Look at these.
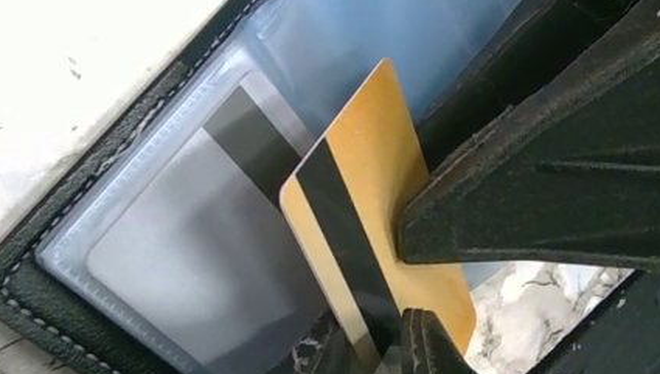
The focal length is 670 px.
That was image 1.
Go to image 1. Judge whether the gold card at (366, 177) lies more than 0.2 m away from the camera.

No.

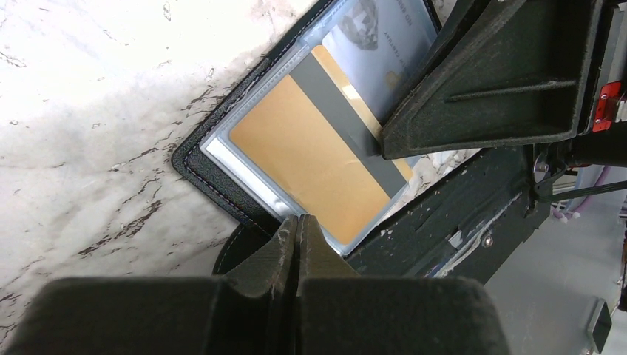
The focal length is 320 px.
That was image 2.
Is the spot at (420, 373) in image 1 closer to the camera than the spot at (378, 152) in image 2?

Yes.

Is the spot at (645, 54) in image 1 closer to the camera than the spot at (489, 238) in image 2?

Yes.

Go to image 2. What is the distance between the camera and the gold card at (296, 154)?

About 0.146 m.

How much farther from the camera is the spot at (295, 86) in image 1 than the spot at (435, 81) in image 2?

0.028 m.

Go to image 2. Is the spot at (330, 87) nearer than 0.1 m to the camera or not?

No.

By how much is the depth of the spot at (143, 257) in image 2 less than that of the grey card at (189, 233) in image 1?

0.025 m.

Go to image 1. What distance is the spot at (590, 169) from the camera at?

About 0.138 m.

